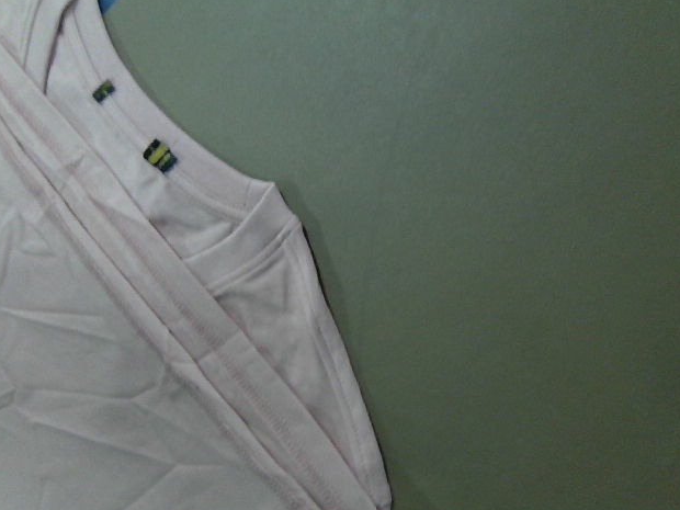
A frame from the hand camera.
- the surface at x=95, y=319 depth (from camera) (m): 0.27
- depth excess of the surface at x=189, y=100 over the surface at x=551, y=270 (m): 0.05
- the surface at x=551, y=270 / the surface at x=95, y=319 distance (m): 0.22
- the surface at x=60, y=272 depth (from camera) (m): 0.27
